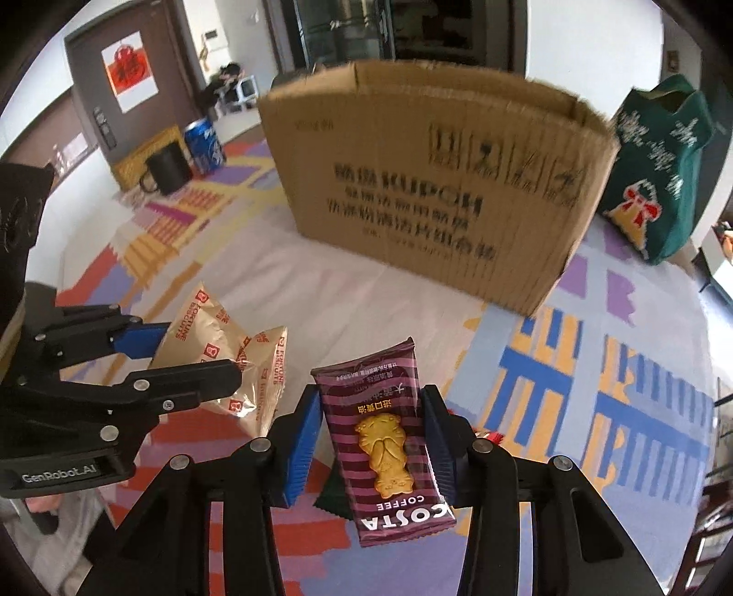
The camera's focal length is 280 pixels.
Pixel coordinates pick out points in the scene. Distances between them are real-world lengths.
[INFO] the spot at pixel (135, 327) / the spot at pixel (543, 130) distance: 21 cm
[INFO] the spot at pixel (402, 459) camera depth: 10 cm
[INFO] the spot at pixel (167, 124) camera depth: 141 cm
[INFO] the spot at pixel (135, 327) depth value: 11 cm
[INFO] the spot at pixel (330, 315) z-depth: 22 cm
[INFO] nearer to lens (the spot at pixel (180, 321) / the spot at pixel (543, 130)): the spot at pixel (543, 130)
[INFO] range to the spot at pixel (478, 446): 7 cm
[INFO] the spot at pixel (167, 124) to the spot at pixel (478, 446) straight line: 263 cm
